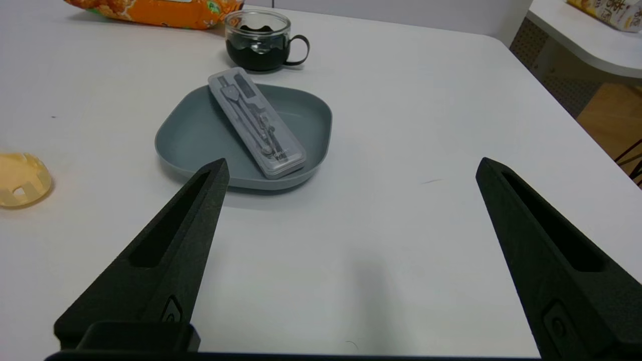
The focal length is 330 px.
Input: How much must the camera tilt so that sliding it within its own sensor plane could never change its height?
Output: 46°
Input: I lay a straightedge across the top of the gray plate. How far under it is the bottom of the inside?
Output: 1.8 centimetres
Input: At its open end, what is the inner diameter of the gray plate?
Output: 13.8 centimetres
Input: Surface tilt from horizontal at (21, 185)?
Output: 14°
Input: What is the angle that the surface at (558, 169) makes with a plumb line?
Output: 90°
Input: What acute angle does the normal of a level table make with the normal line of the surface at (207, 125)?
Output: 6°
